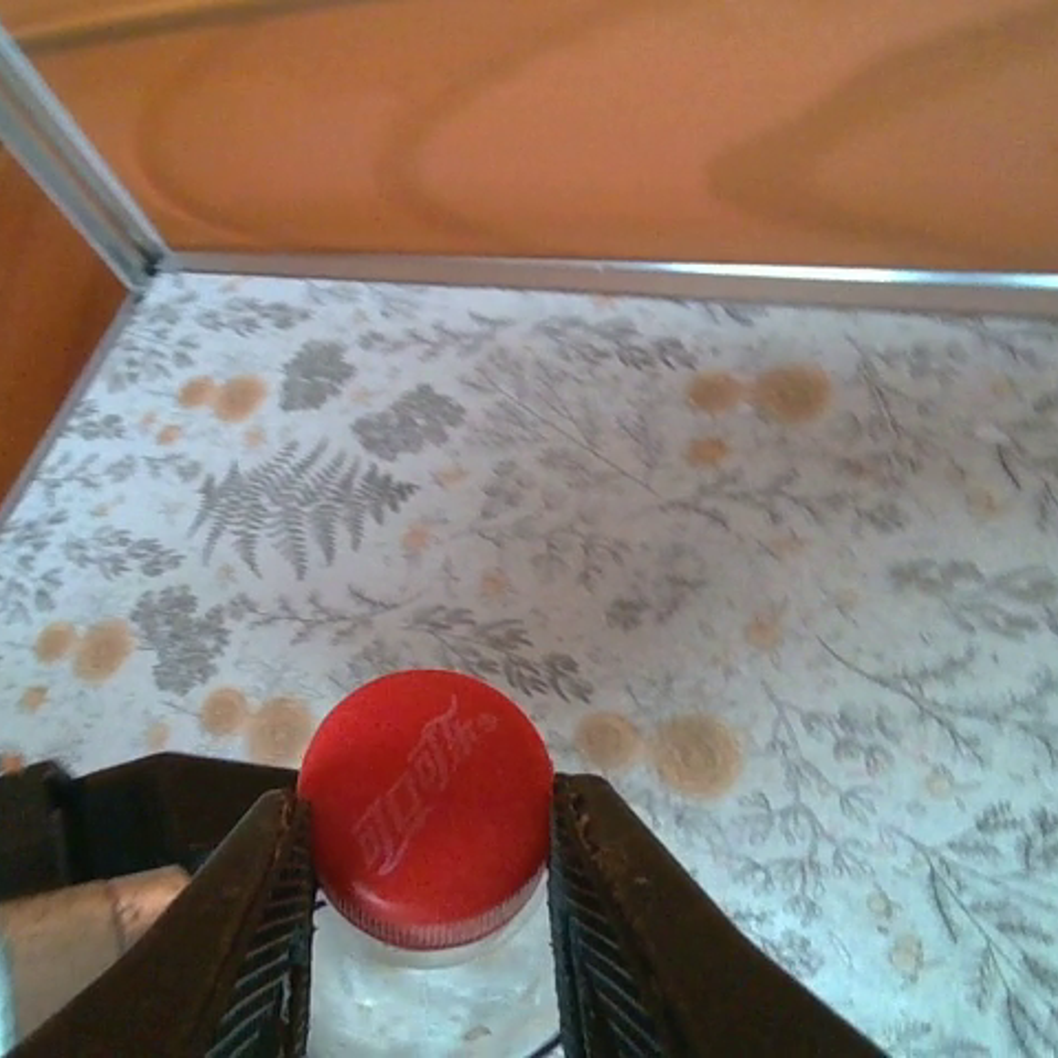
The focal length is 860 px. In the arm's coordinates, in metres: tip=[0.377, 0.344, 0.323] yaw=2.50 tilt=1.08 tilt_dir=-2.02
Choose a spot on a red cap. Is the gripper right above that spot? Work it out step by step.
Red cap: at (426, 807)
Where the gripper would land: (693, 1013)
Error right in the picture: about 0.002 m
Error up in the picture: about 0.001 m
Picture right, in the arm's axes = (cos(yaw), sin(yaw)) = (cos(2.50), sin(2.50)) = (-0.801, 0.598)
Picture up, in the arm's axes = (-sin(yaw), cos(yaw)) = (-0.598, -0.801)
Move = error right * picture right + error up * picture up = 0.002 * (-0.801, 0.598) + 0.001 * (-0.598, -0.801) = (-0.002, 0.000) m
New position = tip + move = (0.377, 0.344) + (-0.002, 0.000) = (0.375, 0.344) m
Length of the move = sqrt((-0.002)^2 + 0.000^2) = 0.002 m
Lined up (within 0.02 m)? 0.002 < 0.02, so yes
